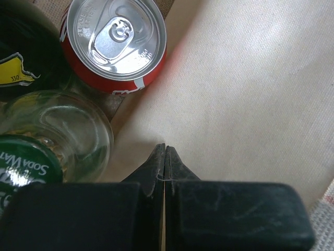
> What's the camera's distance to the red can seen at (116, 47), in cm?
Its depth is about 10.7 centimeters.
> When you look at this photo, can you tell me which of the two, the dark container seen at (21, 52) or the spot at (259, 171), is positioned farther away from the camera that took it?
The spot at (259, 171) is deeper.
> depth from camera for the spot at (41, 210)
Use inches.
That's 1.2 inches.
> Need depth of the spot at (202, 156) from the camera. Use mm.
150 millimeters, roughly.
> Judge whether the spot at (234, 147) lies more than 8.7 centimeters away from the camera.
Yes
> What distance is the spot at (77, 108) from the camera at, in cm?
10.9 centimeters or so.
